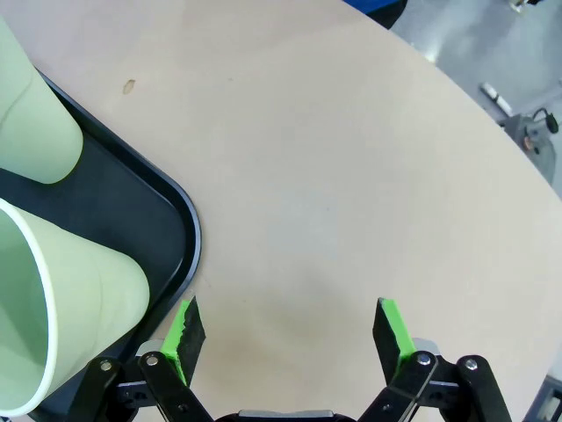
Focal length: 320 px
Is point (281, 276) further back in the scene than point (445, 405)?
yes
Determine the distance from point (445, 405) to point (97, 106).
32.9 cm
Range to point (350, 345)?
24.9 cm
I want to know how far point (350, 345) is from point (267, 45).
28.6 cm
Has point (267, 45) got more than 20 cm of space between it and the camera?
yes
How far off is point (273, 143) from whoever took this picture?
26.5 cm
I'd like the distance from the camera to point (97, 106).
24.8 cm
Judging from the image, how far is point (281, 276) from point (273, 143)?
11.0 cm
